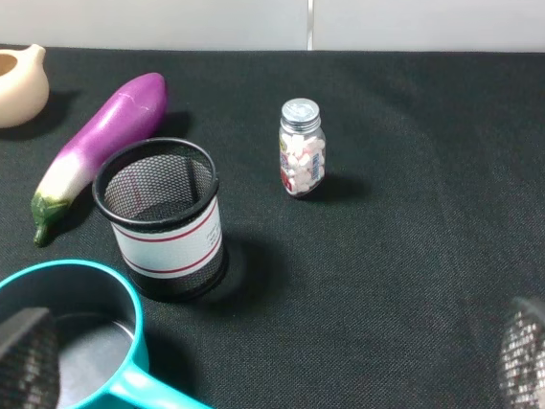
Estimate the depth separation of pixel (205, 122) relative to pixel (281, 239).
0.107 metres
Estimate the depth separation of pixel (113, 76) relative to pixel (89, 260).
0.176 metres
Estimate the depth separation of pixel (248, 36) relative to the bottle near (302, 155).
0.210 metres
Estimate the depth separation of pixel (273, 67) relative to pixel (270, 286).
0.203 metres
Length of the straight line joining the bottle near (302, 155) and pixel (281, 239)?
0.074 metres
